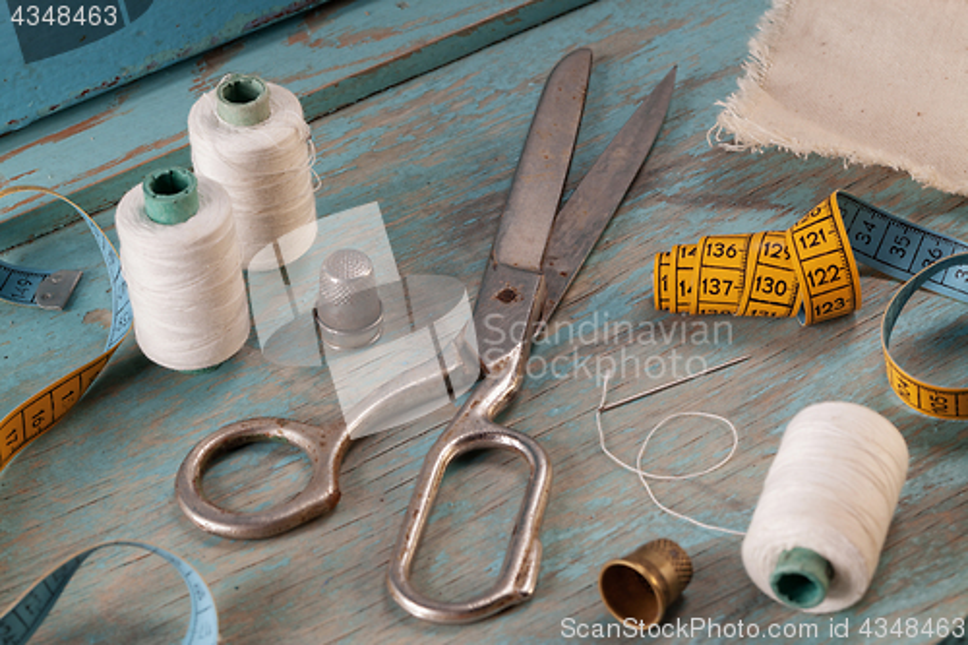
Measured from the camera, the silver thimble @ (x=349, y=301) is 449 millimetres away.
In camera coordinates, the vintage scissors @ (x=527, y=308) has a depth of 443 millimetres.
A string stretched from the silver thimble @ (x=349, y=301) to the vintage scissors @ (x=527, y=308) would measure 52 millimetres.
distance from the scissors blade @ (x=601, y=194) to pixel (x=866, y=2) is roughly 142 millimetres
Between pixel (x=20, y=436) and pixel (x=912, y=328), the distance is 255 millimetres.
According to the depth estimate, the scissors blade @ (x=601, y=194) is 484 millimetres from the camera.
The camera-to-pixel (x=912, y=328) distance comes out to 453 millimetres.
